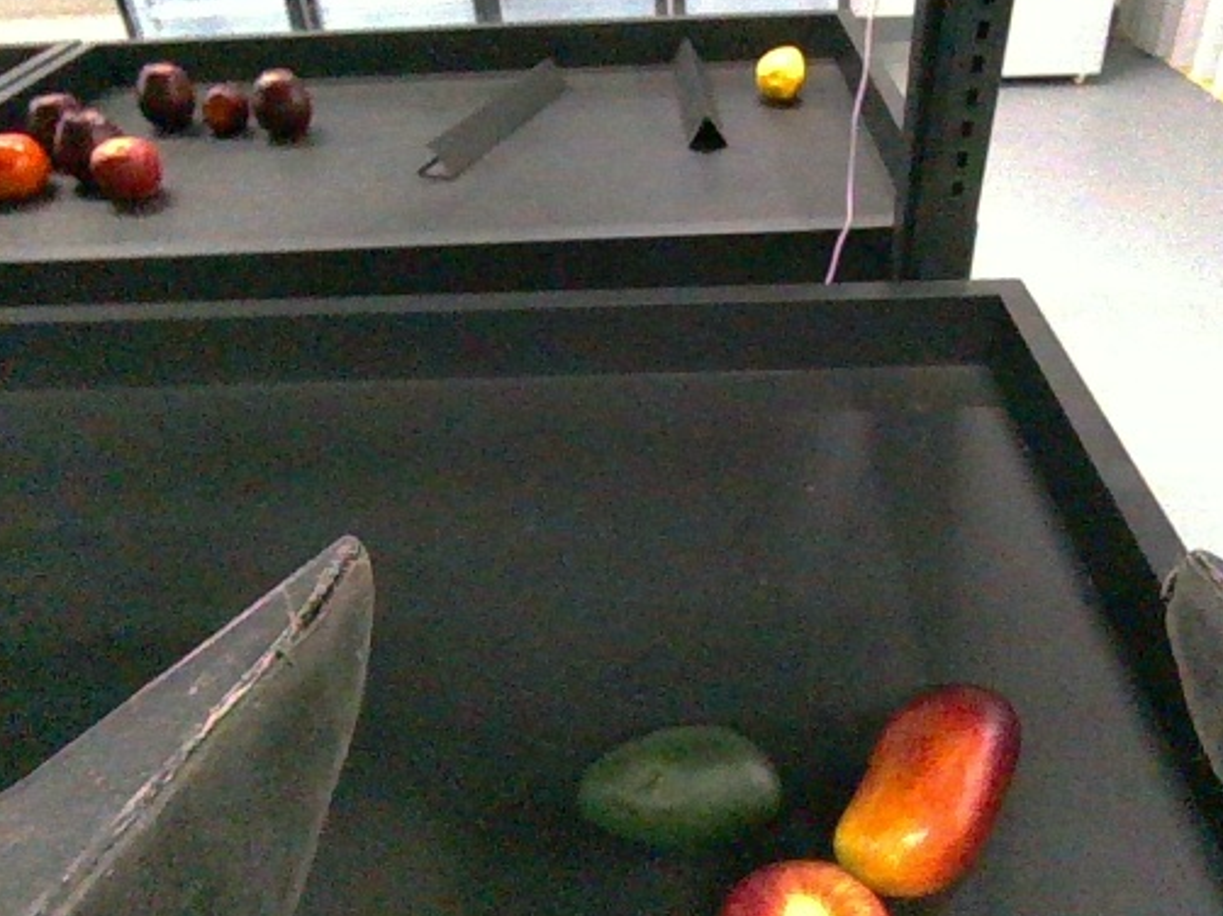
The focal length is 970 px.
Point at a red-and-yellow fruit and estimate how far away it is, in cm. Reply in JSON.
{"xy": [3, 166], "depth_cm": 113.8}
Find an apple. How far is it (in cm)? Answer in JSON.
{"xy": [805, 897], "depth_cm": 40.4}
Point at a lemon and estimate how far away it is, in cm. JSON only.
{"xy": [778, 76], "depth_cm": 134.2}
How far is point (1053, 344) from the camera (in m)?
0.754
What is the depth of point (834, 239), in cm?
87.9
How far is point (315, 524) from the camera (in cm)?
69.7
